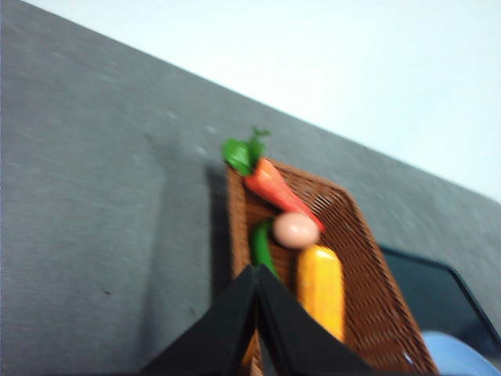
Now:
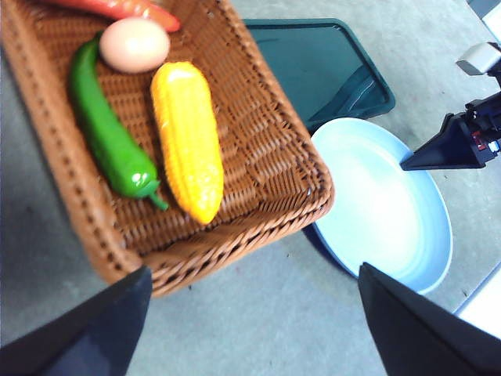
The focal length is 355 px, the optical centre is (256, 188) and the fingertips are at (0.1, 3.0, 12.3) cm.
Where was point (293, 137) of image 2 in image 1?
[406, 332]
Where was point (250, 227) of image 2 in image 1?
out of view
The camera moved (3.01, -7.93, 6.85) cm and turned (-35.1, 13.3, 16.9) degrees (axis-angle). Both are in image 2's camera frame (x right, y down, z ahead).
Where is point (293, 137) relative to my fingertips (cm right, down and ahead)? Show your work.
In image 1: (406, 332)
Lens distortion: small
Without the rotation = (406, 332) rotated by (35.1, -13.3, -16.9) degrees = (314, 72)
Parallax in y = 72 - 137 = -65 px
Pixels from centre = 72 - 188 = -116 px
Depth = (focal length * move down - pixels from centre * move ahead) / parallax = (355 * (-7.93) - (-116) * 6.85) / (-65) = (-2815.15 - (-794.6)) / (-65) = -2020.55 / (-65) = 31.1 cm
Right of the camera = (x - centre x) * depth / focal length = (293 - 256) * 31.1 / 355 = 3.2 cm
Down from the camera = (y - centre y) * depth / focal length = (137 - 188) * 31.1 / 355 = -4.5 cm
From the fingertips = (right, down, depth) - fingertips = (3.2, -4.5, 31.1) - (0.1, 3.0, 12.3) = (3.1, -7.5, 18.8) cm
Would the fingertips close on that exact spot? no
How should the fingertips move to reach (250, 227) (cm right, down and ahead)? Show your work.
In image 1: out of view, so can't triangulate
Depth by eye ~ 25.6 cm
Right of the camera = (x - centre x) * depth / focal length = (250 - 256) * 25.6 / 355 = -0.4 cm
Down from the camera = (y - centre y) * depth / focal length = (227 - 188) * 25.6 / 355 = 2.8 cm
From the fingertips = (right, down, depth) - fingertips = (-0.4, 2.8, 25.6) - (0.1, 3.0, 12.3) = (-0.5, -0.2, 13.3) cm
Would the fingertips close on that exact spot? no
